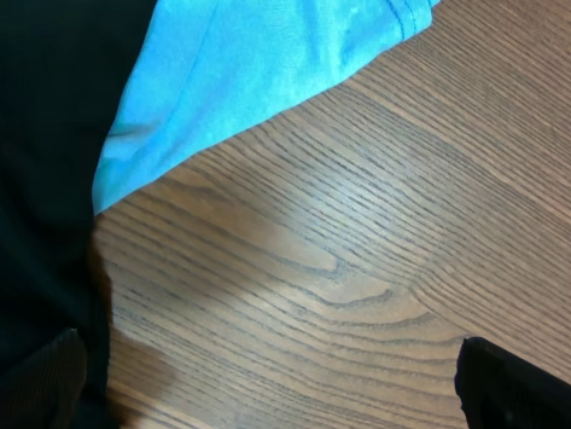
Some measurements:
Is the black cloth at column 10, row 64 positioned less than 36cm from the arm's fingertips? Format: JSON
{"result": true}
